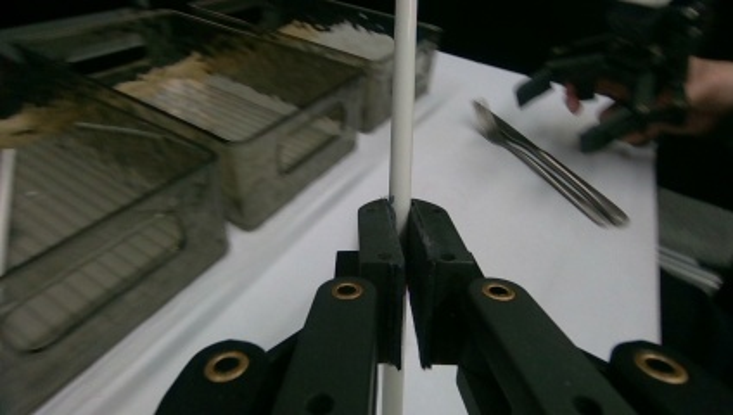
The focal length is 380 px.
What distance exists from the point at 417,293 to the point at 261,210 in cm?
21.0

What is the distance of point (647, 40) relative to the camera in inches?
12.06

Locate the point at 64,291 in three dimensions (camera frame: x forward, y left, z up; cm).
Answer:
(22.3, 18.1, -5.0)

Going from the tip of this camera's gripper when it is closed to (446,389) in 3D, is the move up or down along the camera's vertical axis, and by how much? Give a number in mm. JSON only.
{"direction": "down", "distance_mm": 91}

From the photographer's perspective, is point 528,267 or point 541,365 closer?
point 541,365

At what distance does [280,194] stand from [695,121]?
1.284ft

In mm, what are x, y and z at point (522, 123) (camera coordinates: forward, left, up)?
(438, -183, 99)

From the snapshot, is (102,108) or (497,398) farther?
(102,108)

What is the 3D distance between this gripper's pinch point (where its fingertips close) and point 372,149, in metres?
0.269

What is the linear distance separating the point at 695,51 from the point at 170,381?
434 millimetres

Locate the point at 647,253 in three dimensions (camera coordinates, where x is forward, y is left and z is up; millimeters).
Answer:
(295, -223, -36)

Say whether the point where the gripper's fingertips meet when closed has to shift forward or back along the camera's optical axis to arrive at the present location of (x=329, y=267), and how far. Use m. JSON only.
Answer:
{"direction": "forward", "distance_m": 0.145}

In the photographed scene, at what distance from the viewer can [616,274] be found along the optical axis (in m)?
0.276

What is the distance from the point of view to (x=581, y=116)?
1.524 feet

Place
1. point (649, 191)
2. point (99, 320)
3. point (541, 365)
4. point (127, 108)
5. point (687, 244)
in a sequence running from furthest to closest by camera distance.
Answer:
point (687, 244), point (649, 191), point (127, 108), point (99, 320), point (541, 365)

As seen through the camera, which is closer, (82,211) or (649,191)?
(82,211)

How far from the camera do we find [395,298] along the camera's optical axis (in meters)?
0.075

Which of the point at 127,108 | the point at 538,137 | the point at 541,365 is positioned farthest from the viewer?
the point at 538,137

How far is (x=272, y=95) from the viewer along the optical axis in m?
0.416

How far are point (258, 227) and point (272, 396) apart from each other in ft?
0.775

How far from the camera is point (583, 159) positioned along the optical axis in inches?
15.36

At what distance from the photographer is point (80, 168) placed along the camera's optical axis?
1.014 feet

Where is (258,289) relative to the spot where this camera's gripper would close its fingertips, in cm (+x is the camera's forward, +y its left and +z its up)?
(12.7, 7.9, -4.5)

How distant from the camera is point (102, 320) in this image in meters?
0.189

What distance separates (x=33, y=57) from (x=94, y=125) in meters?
0.081

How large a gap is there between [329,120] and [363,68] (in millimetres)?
77

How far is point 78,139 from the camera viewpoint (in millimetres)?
314
